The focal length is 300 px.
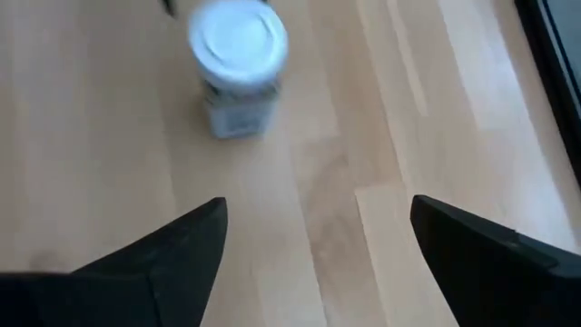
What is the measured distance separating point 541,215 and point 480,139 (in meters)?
0.094

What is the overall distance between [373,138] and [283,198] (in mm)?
96

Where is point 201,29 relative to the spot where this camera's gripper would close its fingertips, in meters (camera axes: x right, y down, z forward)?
(-0.050, -0.080, 0.023)

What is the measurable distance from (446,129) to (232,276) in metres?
0.229

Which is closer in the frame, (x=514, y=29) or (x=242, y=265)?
(x=242, y=265)

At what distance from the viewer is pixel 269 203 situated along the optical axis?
0.230 metres

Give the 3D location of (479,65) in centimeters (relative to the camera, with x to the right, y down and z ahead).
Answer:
(19.3, -10.2, 29.9)

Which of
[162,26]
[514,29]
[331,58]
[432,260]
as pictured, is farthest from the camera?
[514,29]

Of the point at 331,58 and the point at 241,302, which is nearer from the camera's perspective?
the point at 241,302

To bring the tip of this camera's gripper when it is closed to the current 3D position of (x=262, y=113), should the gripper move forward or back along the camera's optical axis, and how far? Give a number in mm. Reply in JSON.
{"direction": "forward", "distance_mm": 88}

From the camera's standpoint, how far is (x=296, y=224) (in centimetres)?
23.2

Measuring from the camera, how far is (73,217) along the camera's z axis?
20.0 centimetres

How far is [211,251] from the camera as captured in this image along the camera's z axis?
0.301 ft

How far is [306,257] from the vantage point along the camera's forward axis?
0.229m

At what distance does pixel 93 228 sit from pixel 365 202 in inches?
8.00

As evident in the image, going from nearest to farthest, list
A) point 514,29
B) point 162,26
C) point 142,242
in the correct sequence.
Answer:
1. point 142,242
2. point 162,26
3. point 514,29

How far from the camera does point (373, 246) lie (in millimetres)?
242

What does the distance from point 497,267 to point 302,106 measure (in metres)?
0.200

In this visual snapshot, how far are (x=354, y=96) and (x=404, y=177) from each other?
0.083m

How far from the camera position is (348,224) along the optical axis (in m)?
0.240

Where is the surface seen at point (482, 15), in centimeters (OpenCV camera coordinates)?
(20.5, -15.9, 31.2)

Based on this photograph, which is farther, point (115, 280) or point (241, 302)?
point (241, 302)

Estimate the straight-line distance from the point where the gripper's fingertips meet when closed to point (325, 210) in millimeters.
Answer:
132

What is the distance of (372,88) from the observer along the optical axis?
268mm

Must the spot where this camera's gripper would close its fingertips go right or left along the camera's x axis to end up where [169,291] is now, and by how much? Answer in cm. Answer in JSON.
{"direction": "left", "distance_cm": 3.8}

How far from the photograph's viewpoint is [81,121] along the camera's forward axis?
0.694 ft

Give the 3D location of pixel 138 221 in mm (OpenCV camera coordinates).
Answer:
(-107, 39, 208)
